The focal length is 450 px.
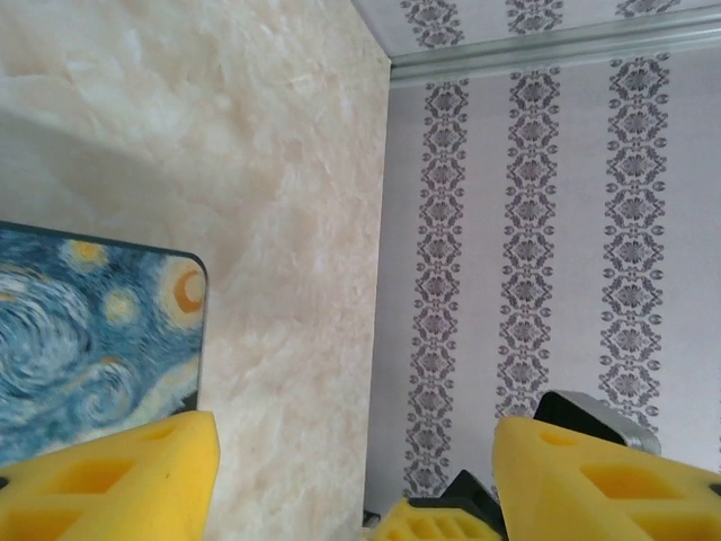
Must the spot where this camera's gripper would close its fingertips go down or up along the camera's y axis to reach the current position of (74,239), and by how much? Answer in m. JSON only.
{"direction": "up", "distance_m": 0.046}

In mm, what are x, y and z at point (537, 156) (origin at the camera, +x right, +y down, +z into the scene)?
(275, -176, 656)

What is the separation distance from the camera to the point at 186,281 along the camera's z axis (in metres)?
0.203

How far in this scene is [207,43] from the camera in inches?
12.34

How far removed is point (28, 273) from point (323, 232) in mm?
364

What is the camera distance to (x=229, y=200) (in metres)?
0.342

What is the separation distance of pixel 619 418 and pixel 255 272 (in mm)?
283

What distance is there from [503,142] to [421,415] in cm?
44.1

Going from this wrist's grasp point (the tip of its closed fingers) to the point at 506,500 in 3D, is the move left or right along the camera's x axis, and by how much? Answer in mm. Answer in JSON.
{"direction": "right", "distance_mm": 30}

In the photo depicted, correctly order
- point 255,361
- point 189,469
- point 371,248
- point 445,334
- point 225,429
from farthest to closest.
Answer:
point 445,334 → point 371,248 → point 255,361 → point 225,429 → point 189,469

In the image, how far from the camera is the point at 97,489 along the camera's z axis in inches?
2.87

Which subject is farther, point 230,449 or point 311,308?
point 311,308

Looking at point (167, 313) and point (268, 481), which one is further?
point (268, 481)

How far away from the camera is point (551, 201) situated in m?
0.644

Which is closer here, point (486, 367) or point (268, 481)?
point (268, 481)

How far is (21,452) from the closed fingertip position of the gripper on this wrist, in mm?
119

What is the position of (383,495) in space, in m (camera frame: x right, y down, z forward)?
(0.049, 0.355, 0.710)

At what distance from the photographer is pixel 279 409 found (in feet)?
1.380

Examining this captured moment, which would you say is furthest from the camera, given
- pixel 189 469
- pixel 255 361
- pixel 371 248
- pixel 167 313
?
pixel 371 248

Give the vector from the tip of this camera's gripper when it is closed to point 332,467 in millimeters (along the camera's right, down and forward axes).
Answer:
(-25, 199, 441)

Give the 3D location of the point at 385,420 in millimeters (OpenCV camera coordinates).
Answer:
(53, 237, 716)

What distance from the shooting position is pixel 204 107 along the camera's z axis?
1.028ft

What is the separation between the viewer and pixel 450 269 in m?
0.696

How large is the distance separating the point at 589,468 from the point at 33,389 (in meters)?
0.160

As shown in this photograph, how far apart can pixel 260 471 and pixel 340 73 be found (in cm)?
43.3

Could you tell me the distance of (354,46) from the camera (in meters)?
0.550

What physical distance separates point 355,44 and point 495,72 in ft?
0.851
